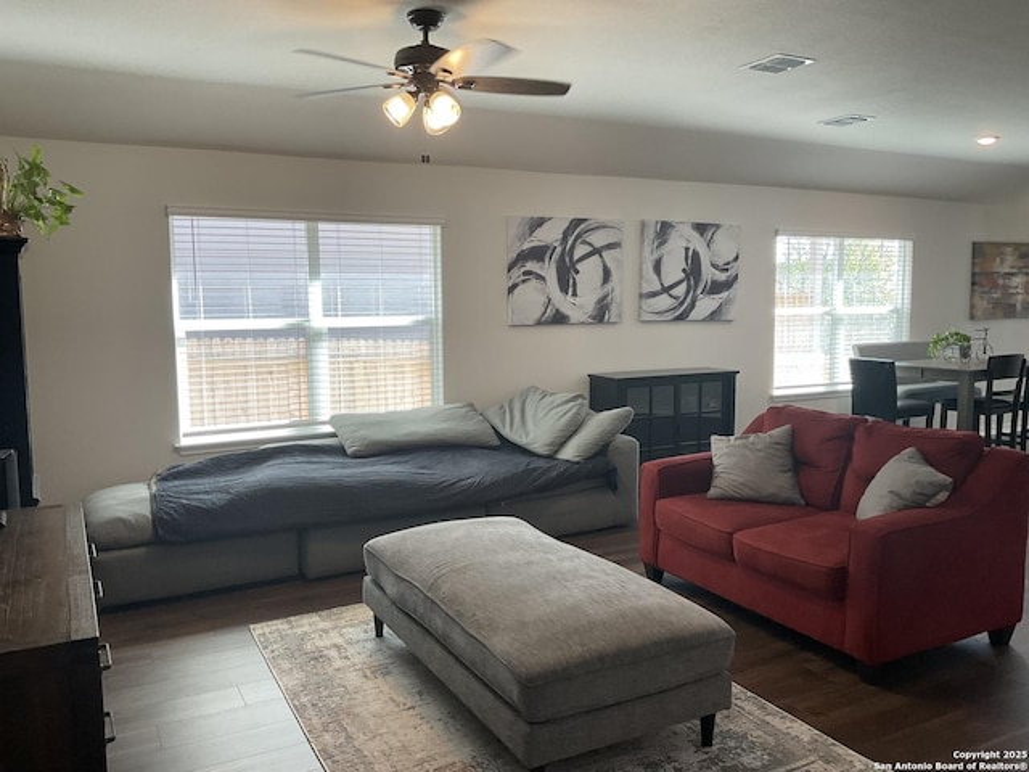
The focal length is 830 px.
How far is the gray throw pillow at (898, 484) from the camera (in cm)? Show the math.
Edge pixels: (857, 503), (953, 485)
True size ≈ 38.5 cm
Size in the image = sqrt((953 - 857)^2 + (503 - 485)^2) = 98 px
Depth = focal length * true size / size in the image = 830 * 38.5 / 98 = 326.1 cm
